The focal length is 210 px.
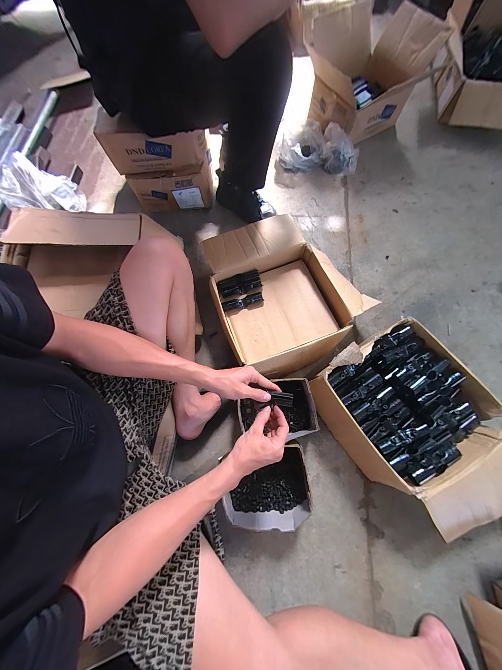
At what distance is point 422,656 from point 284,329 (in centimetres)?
71.1

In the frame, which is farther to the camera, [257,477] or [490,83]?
[490,83]

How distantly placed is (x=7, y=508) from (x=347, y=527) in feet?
2.200

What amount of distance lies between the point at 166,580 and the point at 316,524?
1.243ft

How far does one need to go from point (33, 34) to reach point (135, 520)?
8.340 ft

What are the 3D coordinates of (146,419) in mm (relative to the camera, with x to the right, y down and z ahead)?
(-226, 183, 456)

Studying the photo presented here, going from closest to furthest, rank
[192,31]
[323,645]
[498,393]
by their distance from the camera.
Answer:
[323,645] → [192,31] → [498,393]

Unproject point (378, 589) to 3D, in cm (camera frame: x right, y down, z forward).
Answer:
(30.1, 60.0, 50.0)

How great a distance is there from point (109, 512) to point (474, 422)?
2.649 ft

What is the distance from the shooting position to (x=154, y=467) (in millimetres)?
414

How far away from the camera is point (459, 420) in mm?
528

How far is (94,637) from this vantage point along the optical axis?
32.4 cm

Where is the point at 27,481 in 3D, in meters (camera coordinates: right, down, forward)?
(-0.260, 0.170, 0.246)

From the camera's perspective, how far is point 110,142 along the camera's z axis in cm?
66.7

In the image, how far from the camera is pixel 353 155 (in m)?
0.862

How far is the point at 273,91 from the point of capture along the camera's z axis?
0.469m

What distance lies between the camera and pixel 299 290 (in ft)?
2.179

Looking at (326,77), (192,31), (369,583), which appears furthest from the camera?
(326,77)

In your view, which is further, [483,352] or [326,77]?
[326,77]

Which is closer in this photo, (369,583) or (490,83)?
(369,583)

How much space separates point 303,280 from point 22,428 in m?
0.667

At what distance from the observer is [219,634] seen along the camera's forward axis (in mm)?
327

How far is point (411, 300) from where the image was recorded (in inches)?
28.66
